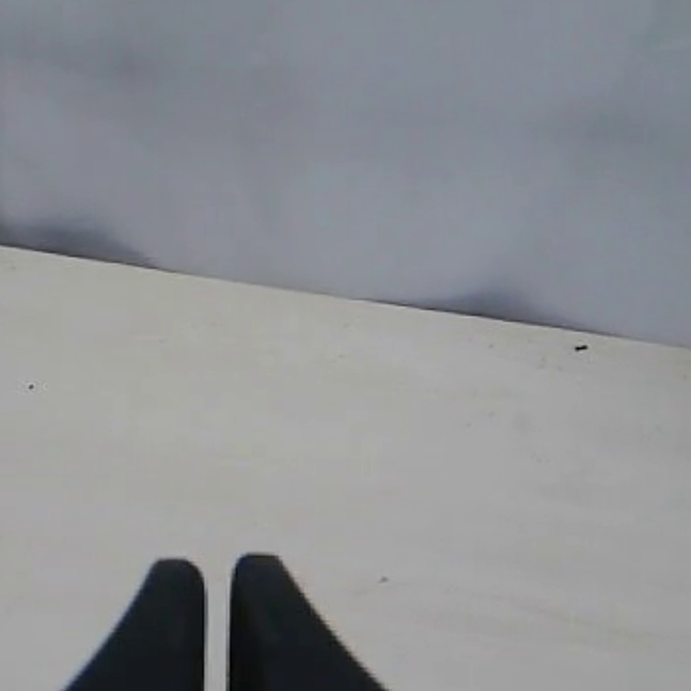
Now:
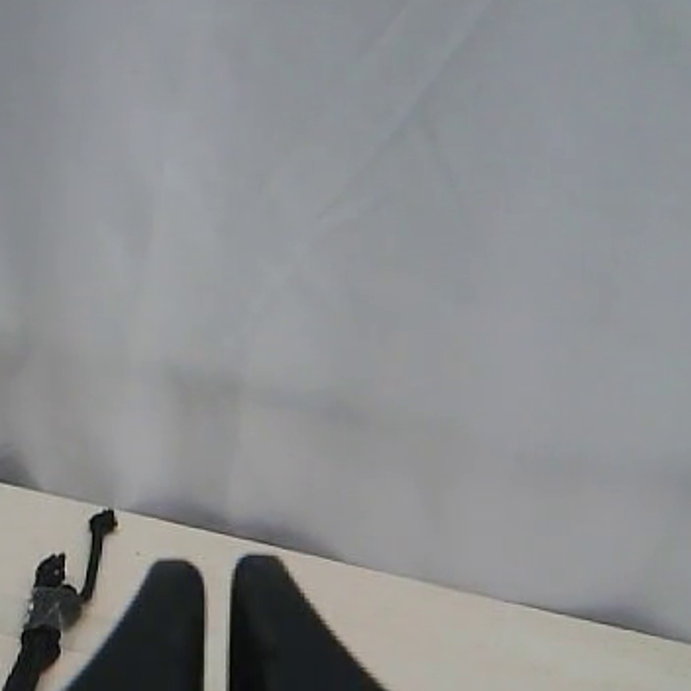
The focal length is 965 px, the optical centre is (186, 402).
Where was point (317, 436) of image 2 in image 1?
[102, 104]
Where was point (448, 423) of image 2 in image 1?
[274, 71]
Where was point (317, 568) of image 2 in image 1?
[123, 283]
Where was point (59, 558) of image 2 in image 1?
out of view
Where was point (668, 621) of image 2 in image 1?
[542, 305]
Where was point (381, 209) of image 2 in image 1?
out of view
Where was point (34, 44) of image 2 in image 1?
out of view
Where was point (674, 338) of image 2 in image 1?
out of view
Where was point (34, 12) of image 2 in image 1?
out of view
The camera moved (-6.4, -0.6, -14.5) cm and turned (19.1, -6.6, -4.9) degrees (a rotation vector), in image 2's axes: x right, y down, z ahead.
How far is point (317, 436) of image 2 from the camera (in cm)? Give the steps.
Match in image 1: (102, 104)
Lens distortion: small
Without the rotation = (102, 104) rotated by (-19.1, 6.6, 4.9) degrees = (227, 434)
Parallax in x = 227 - 317 = -90 px
Pixels from centre = 227 - 186 = 41 px
Depth = (focal length * move right - pixels from centre * move ahead) / parallax = (965 * (-6.4) - 41 * (-14.5)) / (-90) = (-6176 - (-594.5)) / (-90) = -5581.5 / (-90) = 62.0 cm
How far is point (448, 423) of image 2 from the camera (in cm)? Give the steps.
Match in image 1: (274, 71)
Lens distortion: small
Without the rotation = (274, 71) rotated by (-19.1, 6.6, 4.9) degrees = (394, 415)
Parallax in x = 394 - 448 = -54 px
Pixels from centre = 394 - 186 = 208 px
Depth = (focal length * move right - pixels from centre * move ahead) / parallax = (965 * (-6.4) - 208 * (-14.5)) / (-54) = (-6176 - (-3016)) / (-54) = -3160 / (-54) = 58.5 cm
